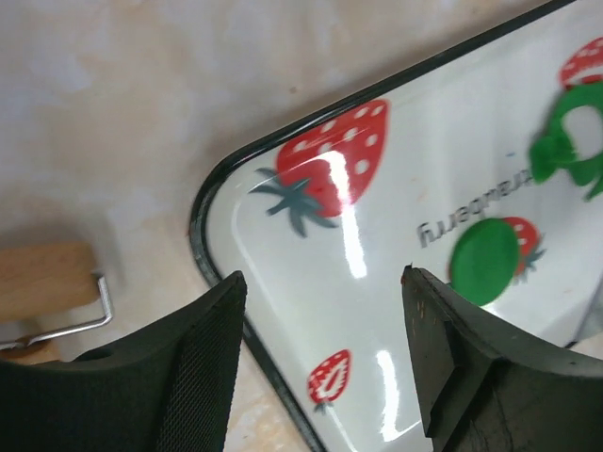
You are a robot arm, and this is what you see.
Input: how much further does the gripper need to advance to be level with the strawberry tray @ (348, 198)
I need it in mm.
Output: For the fingertips to be even with the strawberry tray @ (348, 198), the arm must advance 82 millimetres.
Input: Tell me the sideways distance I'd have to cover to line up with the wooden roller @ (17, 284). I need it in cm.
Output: The lateral move that lines the hand up with the wooden roller @ (17, 284) is 12.2 centimetres to the left.
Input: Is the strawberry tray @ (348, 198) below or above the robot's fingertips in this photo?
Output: In the photo, the strawberry tray @ (348, 198) is above the robot's fingertips.
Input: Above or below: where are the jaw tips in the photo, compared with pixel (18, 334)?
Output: In the photo, the jaw tips are above pixel (18, 334).
